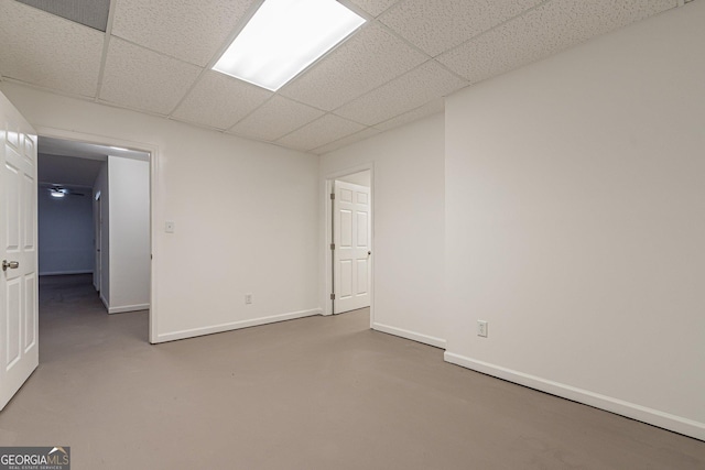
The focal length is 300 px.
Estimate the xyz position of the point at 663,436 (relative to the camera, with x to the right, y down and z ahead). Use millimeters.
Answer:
(1698, 1100, 1664)

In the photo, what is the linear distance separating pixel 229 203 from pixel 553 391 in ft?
11.9

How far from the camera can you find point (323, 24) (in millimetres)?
1921

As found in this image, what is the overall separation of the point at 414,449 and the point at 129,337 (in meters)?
3.36

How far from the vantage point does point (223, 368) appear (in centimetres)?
258

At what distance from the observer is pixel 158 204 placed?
3215 mm

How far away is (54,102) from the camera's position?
8.82ft

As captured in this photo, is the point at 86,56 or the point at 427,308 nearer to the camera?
the point at 86,56

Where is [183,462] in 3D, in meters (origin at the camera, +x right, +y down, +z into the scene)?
(-0.81, 1.09, 1.46)

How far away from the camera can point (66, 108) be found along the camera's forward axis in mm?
2742

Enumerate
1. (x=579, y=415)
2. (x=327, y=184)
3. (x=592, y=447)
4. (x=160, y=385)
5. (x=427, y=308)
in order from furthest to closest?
(x=327, y=184)
(x=427, y=308)
(x=160, y=385)
(x=579, y=415)
(x=592, y=447)

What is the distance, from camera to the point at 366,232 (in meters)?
5.10

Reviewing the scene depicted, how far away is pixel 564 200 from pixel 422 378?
65.8 inches

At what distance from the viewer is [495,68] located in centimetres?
232

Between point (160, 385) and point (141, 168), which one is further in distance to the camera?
point (141, 168)

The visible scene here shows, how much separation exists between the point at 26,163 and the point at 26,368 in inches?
61.0

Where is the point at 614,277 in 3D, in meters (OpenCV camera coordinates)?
(1.63, 0.27, 1.90)

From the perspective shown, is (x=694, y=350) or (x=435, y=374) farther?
(x=435, y=374)

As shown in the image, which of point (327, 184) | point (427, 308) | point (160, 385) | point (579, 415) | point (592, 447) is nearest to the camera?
point (592, 447)

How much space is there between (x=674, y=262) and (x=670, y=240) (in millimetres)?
125

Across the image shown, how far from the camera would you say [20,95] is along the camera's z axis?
2557 millimetres

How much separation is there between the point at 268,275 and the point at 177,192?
1.48 metres

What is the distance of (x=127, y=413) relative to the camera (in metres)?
1.89
